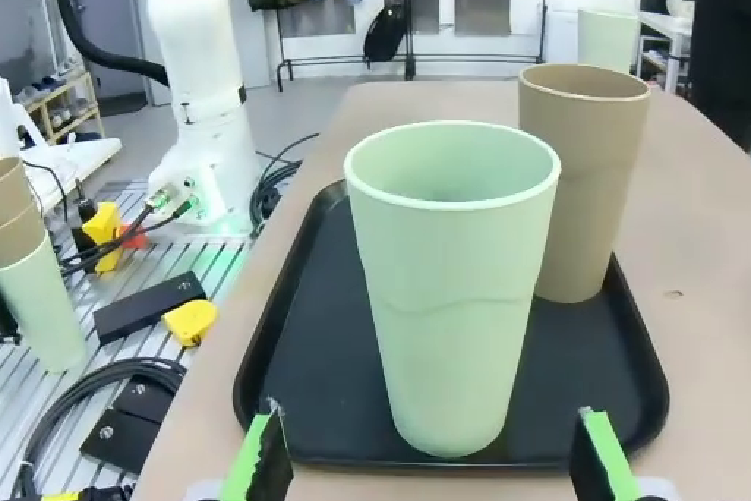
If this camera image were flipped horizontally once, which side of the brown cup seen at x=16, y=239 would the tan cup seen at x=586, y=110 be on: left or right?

left

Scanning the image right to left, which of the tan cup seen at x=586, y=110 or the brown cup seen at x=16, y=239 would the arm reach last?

the brown cup

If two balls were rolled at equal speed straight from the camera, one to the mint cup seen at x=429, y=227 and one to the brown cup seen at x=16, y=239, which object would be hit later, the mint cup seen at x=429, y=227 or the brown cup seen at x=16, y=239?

the brown cup

